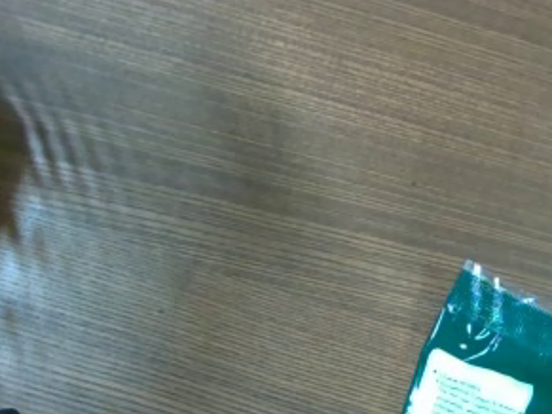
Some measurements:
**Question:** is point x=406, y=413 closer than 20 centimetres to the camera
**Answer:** no

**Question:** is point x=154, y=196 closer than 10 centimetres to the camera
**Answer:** no

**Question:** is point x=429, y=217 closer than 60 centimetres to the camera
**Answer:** yes

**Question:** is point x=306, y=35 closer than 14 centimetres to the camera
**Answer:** no

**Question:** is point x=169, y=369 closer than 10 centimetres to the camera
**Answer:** no

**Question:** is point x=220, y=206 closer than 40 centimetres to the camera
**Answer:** yes

